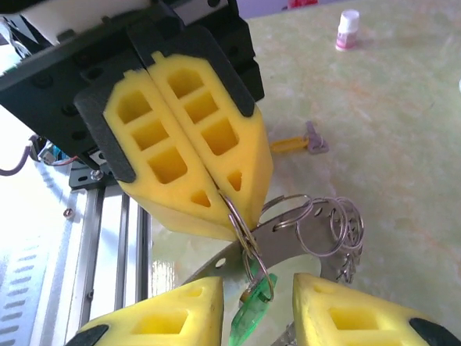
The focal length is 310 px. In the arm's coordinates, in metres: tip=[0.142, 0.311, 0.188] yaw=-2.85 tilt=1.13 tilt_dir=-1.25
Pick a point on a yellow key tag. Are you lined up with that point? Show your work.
Yellow key tag: pixel (296, 145)
Where the gripper would land if lowered vertically: below the picture
Gap right in the picture ≈ 0.038 m
Gap up in the picture ≈ 0.217 m
Picture right, in the arm's axes = (cos(yaw), sin(yaw)) = (cos(-2.85), sin(-2.85)) = (-0.958, -0.287)
Picture up, in the arm's axes = (-sin(yaw), cos(yaw)) = (0.287, -0.958)
Move = gap right * picture right + gap up * picture up = 0.038 * (-0.958, -0.287) + 0.217 * (0.287, -0.958) = (0.026, -0.219) m
Target = tip + move = (0.142, 0.311) + (0.026, -0.219) = (0.168, 0.092) m
Distance to move = sqrt(0.026^2 + (-0.219)^2) = 0.221 m
Lined up (within 0.02 m)? 0.221 >= 0.02, so no
